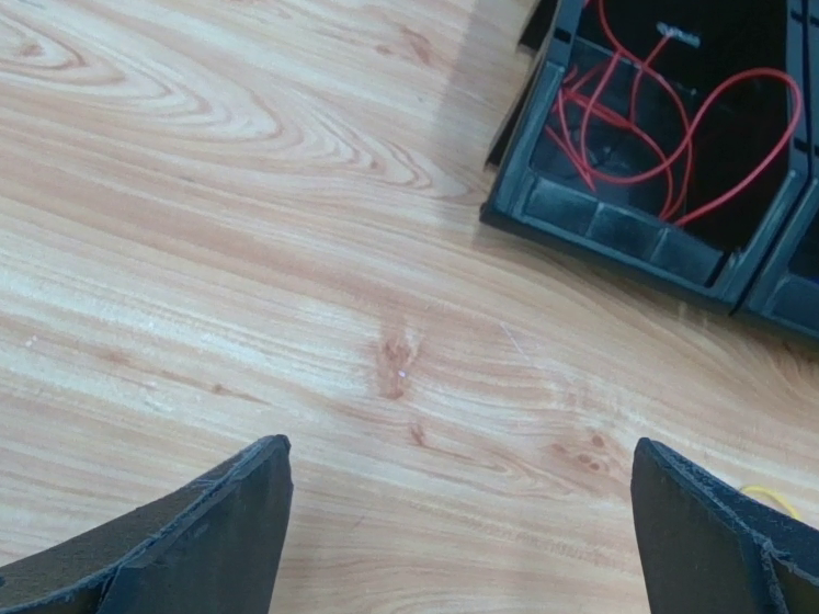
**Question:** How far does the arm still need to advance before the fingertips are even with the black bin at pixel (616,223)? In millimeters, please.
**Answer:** 158

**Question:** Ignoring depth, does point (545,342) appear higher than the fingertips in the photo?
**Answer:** yes

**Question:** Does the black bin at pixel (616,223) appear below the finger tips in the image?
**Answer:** no

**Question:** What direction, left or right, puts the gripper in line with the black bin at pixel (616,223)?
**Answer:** right

